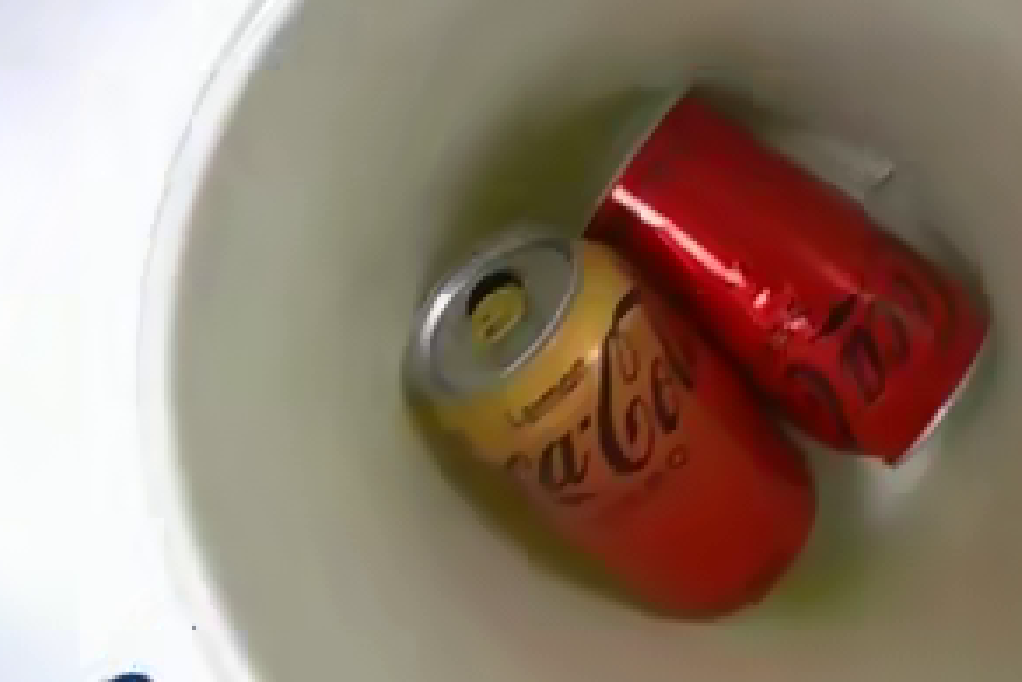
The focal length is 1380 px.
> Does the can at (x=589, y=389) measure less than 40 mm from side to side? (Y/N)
N
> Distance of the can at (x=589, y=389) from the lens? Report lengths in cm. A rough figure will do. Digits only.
35
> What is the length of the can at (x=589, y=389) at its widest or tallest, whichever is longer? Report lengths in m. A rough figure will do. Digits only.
0.12
